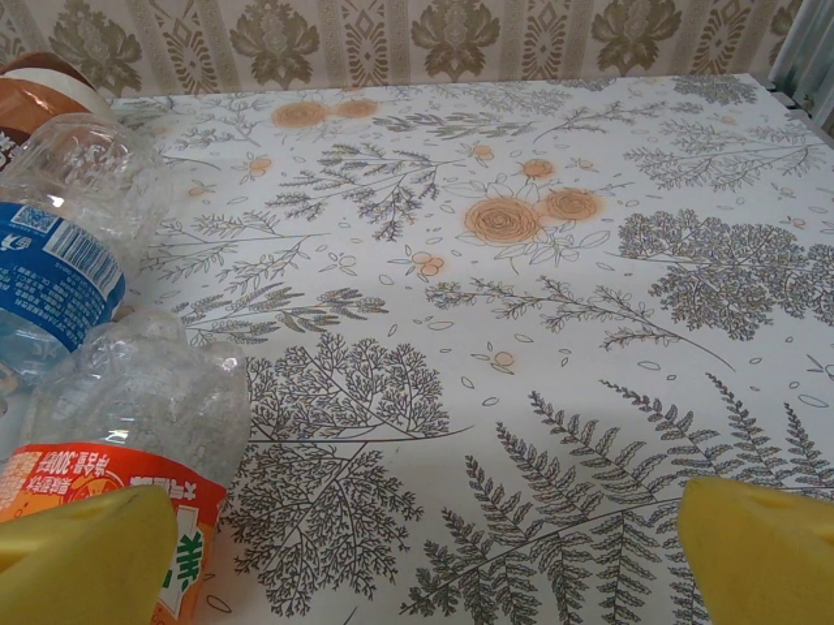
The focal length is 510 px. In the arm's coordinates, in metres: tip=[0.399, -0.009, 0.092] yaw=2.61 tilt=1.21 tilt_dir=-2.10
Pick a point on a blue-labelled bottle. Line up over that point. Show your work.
Blue-labelled bottle: at (52, 275)
Spot straight below the gripper: (434, 616)
Offset right in the picture ≈ -0.133 m
Offset up in the picture ≈ 0.098 m
Picture right, in the arm's axes = (cos(yaw), sin(yaw)) = (cos(2.61), sin(2.61)) = (-0.862, 0.507)
Picture up, in the arm's axes = (-sin(yaw), cos(yaw)) = (-0.507, -0.862)
Move = offset right × picture right + offset up × picture up = -0.133 × (-0.862, 0.507) + 0.098 × (-0.507, -0.862) = (0.065, -0.152) m
New position = tip + move = (0.399, -0.009) + (0.065, -0.152) = (0.464, -0.161) m
Distance to move = √(0.065² + (-0.152)²) = 0.165 m
Already lined up (within 0.02 m)? 0.165 ≥ 0.02, so no
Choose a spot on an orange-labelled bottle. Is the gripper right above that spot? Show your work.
Orange-labelled bottle: at (132, 430)
Spot straight below the gripper: (434, 616)
Offset right in the picture ≈ -0.076 m
Offset up in the picture ≈ 0.031 m
Picture right, in the arm's axes = (cos(yaw), sin(yaw)) = (cos(2.61), sin(2.61)) = (-0.862, 0.507)
Picture up, in the arm's axes = (-sin(yaw), cos(yaw)) = (-0.507, -0.862)
Move = offset right × picture right + offset up × picture up = -0.076 × (-0.862, 0.507) + 0.031 × (-0.507, -0.862) = (0.050, -0.065) m
New position = tip + move = (0.399, -0.009) + (0.050, -0.065) = (0.449, -0.074) m
Distance to move = √(0.050² + (-0.065)²) = 0.082 m
Lined up (within 0.02 m)? 0.082 ≥ 0.02, so no
